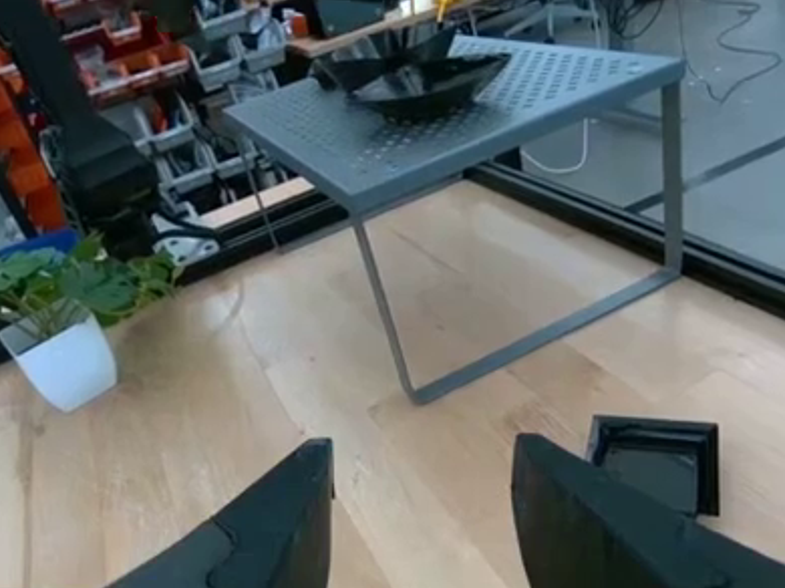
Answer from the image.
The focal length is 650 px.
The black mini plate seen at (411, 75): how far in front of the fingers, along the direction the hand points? 0.366 metres
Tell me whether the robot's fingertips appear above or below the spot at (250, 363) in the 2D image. below
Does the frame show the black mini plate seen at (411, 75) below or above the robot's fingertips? above
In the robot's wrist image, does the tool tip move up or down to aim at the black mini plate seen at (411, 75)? up
